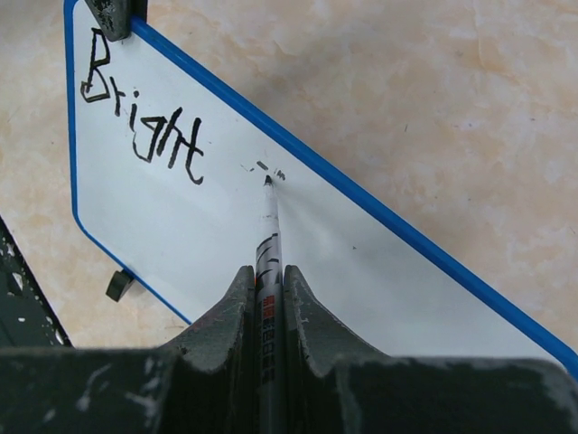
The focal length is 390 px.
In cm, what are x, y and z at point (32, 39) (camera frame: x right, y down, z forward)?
(-24.9, -17.2, 37.1)

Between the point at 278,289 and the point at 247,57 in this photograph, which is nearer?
the point at 278,289

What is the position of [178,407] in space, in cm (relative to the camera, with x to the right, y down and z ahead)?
(-0.9, 1.6, 3.3)

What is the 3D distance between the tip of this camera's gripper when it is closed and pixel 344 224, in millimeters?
41

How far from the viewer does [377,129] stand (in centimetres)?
35.1

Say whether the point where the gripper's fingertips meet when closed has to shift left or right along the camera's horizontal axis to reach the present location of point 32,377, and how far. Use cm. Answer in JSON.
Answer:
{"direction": "left", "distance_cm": 1.6}

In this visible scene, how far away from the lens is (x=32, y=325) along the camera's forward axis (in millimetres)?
351

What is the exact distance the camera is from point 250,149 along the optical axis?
0.179 m

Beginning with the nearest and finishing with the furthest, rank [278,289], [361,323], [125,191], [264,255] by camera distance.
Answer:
[278,289] → [264,255] → [361,323] → [125,191]

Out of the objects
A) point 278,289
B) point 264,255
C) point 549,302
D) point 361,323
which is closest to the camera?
point 278,289

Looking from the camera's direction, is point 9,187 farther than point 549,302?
Yes

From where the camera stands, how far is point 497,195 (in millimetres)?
343

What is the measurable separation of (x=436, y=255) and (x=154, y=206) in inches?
6.93

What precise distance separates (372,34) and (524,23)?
136 mm

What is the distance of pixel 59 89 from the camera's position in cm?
36.7

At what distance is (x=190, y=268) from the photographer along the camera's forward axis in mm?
266

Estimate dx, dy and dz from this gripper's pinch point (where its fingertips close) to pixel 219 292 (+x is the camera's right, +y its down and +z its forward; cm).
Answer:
(-4.1, 2.9, 11.4)

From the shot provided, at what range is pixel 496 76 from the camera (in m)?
0.350

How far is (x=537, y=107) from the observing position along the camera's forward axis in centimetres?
34.7

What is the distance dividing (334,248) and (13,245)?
331 mm

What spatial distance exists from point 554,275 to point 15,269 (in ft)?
1.585

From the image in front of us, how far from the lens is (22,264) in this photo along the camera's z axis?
356 mm

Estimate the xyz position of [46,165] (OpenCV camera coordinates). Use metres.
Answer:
(-0.228, -0.049, 0.362)

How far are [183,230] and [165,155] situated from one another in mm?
52

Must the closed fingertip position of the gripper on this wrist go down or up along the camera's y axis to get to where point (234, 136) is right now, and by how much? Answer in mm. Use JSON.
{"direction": "up", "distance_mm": 58}

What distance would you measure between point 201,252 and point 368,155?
17.9 cm

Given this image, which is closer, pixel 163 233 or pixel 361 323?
pixel 361 323
